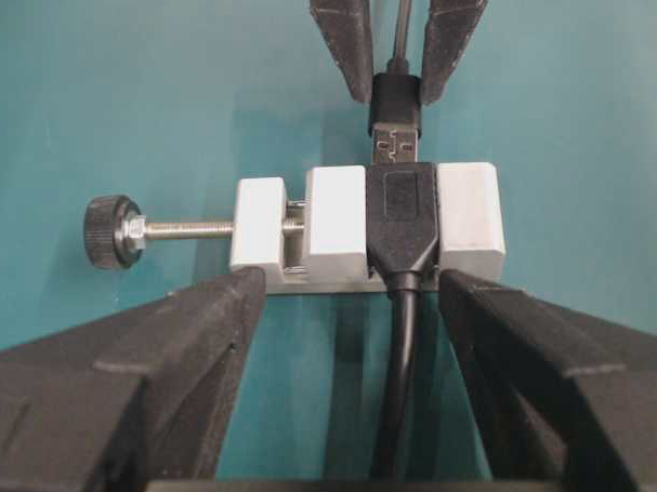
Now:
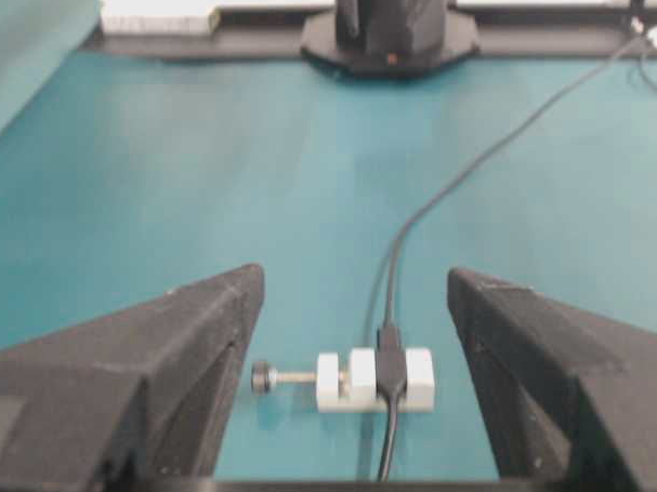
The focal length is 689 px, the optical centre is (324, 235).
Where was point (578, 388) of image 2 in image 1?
on the gripper
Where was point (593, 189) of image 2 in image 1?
out of view
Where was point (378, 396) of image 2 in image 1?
[371, 270]
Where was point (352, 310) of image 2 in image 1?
[317, 60]
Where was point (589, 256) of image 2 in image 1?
out of view
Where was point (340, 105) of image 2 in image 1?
out of view
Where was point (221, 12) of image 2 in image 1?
out of view
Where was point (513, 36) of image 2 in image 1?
out of view
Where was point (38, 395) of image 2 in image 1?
on the gripper
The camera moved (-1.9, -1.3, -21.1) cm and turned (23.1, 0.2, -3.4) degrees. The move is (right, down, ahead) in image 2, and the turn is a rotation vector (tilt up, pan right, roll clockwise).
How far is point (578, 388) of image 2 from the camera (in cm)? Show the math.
In image 1: it moves with the camera, so can't triangulate
Depth by eye ≈ 9.1 cm
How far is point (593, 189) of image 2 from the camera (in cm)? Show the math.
In image 1: out of view, so can't triangulate
Depth by eye ≈ 51.9 cm
